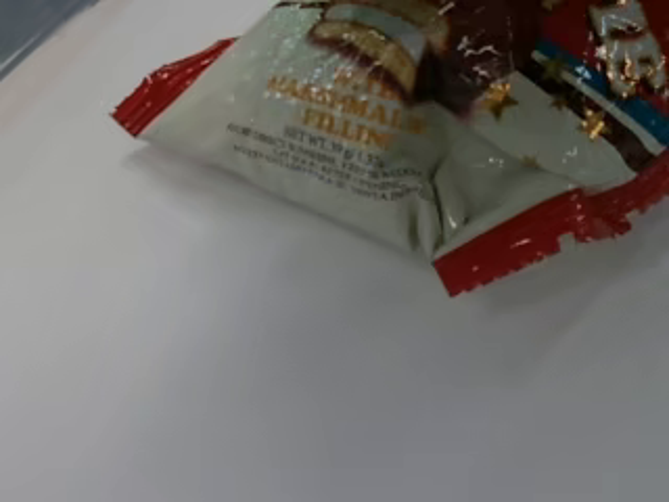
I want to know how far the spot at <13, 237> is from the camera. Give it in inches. 13.0 in
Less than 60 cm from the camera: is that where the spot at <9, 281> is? yep
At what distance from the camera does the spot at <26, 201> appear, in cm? 34.2 cm
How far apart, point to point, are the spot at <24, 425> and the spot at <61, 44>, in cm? 24.9 cm
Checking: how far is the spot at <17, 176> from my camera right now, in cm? 35.2 cm
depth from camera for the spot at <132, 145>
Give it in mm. 357 mm
